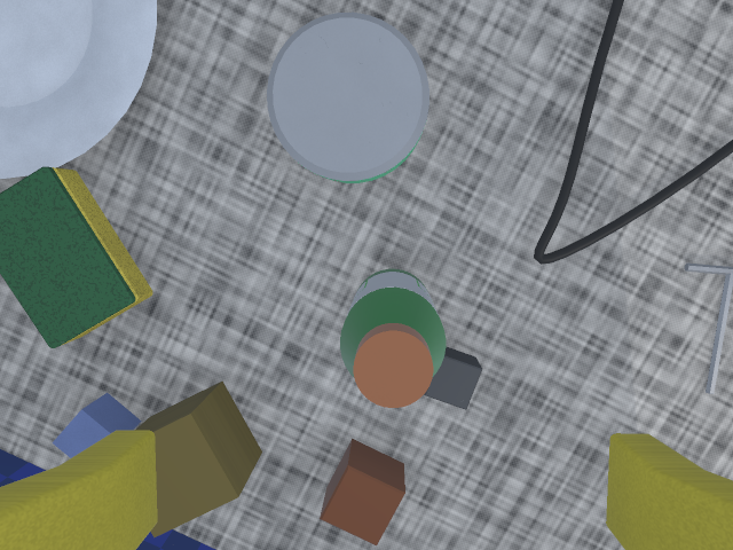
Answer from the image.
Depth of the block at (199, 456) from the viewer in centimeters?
28.0
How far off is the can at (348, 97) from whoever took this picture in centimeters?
26.9
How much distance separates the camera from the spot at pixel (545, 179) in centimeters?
30.4
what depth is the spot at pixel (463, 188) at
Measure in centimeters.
30.7
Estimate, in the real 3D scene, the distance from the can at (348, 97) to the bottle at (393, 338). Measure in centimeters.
13.8
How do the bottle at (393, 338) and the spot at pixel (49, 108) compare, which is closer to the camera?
bottle at (393, 338)
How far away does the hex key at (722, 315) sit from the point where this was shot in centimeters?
30.5
